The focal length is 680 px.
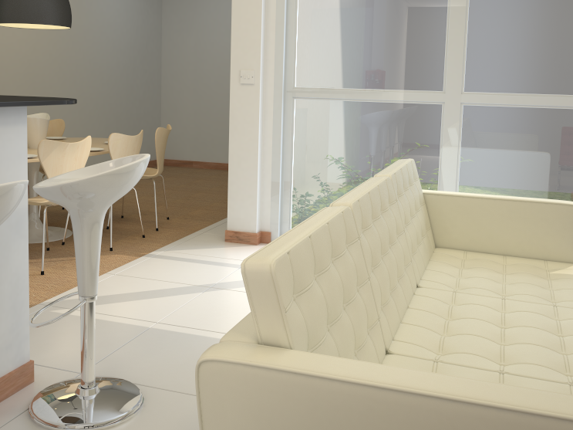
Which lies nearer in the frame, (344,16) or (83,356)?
(83,356)

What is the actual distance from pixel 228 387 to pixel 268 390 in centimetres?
9

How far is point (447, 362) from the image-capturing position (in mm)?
2218

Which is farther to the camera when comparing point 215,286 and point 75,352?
point 215,286

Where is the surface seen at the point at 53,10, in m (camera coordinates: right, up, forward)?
(-1.81, 1.58, 5.14)

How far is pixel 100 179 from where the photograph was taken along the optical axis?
2430mm

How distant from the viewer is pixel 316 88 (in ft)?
17.5

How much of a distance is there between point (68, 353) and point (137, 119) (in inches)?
265

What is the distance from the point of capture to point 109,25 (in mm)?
8675

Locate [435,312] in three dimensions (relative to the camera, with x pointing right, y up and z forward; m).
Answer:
(0.58, -0.37, 2.71)

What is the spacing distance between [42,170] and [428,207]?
399 centimetres

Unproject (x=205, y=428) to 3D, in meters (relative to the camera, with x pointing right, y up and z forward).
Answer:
(-0.17, -0.45, 1.48)

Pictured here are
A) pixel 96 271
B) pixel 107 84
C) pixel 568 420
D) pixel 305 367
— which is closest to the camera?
pixel 568 420

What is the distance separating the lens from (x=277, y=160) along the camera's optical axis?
215 inches

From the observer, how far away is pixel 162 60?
10099 millimetres

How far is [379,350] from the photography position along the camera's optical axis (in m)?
2.19

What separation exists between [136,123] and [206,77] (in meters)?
1.23

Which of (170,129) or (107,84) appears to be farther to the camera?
(107,84)

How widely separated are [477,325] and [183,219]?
4.27m

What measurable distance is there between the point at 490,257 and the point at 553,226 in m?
0.35

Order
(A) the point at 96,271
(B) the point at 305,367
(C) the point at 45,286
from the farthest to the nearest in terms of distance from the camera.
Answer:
(C) the point at 45,286 → (A) the point at 96,271 → (B) the point at 305,367

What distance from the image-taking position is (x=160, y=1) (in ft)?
32.4

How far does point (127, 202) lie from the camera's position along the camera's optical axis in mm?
7242
